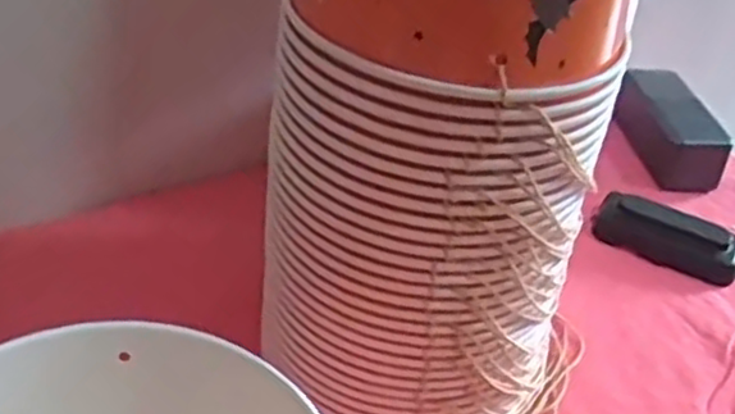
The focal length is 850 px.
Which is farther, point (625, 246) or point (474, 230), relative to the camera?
point (625, 246)

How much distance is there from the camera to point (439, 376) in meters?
0.43

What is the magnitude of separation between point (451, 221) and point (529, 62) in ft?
0.26

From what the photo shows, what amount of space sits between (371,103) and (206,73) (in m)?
0.46

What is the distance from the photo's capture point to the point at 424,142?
0.35 m

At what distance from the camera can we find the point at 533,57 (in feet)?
1.08

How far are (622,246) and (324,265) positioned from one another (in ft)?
1.00

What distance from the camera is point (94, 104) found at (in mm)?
824

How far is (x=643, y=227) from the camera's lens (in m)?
0.64

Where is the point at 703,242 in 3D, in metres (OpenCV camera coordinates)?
(0.248, 0.026, 0.626)

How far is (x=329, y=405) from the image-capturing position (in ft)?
1.51

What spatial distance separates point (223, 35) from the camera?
2.427 ft

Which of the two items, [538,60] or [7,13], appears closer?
[538,60]

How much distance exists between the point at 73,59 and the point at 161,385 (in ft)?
1.78

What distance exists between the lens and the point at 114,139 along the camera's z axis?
838 millimetres

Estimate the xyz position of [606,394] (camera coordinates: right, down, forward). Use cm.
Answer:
(14.5, 11.4, 51.6)

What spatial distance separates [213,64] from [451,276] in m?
0.44

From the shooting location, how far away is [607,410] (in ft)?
1.67

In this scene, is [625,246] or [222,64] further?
[222,64]

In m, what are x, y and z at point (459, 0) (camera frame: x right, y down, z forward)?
(0.034, -0.077, 0.318)

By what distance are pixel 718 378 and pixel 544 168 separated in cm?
26.2

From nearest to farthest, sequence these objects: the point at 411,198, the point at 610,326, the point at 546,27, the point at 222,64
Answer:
the point at 546,27 < the point at 411,198 < the point at 610,326 < the point at 222,64

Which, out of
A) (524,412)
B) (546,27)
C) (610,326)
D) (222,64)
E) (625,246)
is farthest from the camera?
(222,64)
